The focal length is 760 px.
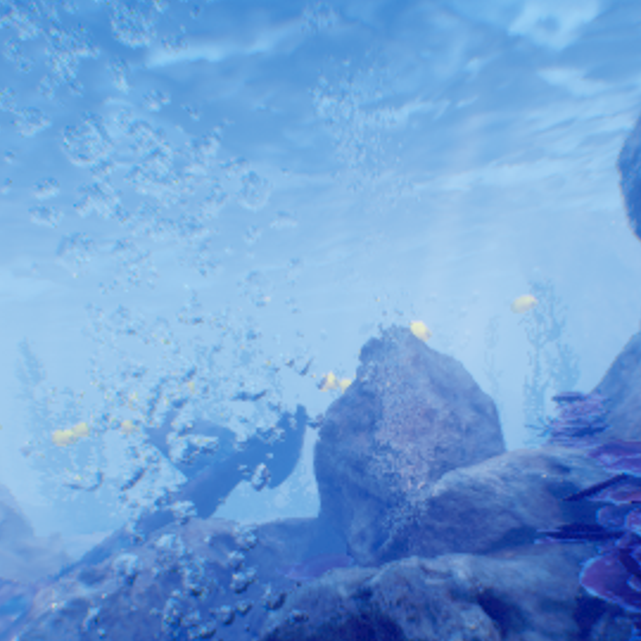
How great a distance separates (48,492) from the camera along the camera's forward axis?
114 ft

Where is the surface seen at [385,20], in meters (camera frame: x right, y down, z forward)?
(1.61, -6.65, 18.90)

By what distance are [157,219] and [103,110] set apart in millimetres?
11614

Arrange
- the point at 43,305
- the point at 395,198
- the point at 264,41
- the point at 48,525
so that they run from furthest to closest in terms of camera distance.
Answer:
1. the point at 43,305
2. the point at 395,198
3. the point at 48,525
4. the point at 264,41

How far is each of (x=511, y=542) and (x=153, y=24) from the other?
580 inches

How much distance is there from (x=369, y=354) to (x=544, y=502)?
14.3 ft

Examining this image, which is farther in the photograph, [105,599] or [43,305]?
[43,305]

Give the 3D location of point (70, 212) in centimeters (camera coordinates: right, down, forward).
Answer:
(-946, -377, 3132)

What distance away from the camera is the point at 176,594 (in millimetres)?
9938

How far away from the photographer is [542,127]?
1078 inches

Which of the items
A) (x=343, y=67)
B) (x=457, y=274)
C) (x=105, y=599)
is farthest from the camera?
(x=457, y=274)

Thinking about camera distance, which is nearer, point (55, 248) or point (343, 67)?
point (343, 67)

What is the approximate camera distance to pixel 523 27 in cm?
1993

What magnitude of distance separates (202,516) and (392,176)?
2044cm

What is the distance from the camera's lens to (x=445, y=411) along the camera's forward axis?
1033 centimetres

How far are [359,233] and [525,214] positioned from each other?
8.82 m

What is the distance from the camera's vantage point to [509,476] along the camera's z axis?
7770 millimetres

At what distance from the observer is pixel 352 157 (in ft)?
93.4

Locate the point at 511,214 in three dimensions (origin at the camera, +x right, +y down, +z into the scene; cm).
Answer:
(1009, -516, 4046)

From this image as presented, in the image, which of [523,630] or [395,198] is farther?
[395,198]

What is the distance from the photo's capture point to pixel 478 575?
5870 millimetres

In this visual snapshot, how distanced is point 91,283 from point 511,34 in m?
31.6

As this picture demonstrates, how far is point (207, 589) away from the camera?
409 inches
